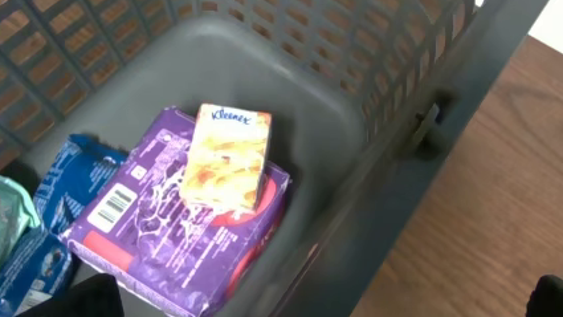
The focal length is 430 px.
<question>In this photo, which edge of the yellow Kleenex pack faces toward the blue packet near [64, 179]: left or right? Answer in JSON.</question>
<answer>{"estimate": "left"}</answer>
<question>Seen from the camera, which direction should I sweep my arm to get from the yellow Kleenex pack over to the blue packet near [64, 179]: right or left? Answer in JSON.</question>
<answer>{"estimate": "left"}</answer>
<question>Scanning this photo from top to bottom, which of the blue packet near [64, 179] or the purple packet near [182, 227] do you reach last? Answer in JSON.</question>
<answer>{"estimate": "the purple packet"}</answer>
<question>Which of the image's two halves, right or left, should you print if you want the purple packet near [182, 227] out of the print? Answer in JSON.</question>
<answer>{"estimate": "right"}</answer>
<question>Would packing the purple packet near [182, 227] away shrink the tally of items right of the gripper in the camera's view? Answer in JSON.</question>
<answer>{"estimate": "no"}</answer>
